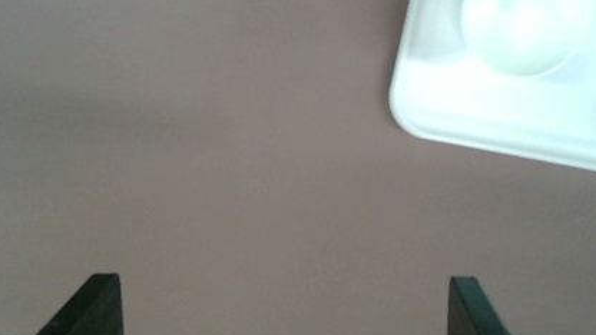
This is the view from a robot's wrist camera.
[request] Is the gripper going to be short of the spot near (525, 13) even after moving 20 inches in the direction it points?
[reply] No
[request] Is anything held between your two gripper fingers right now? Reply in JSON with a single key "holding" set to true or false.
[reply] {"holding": false}
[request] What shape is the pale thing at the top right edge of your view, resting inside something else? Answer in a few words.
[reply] Round
[request] Horizontal and vertical move so the jaws point at the spot near (525, 13)?
[reply] Right 6.3 inches; up 4.0 inches
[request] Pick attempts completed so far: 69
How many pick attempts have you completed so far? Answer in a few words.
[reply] 69 pick attempts
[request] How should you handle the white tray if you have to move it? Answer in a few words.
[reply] Keep it level, move slowly
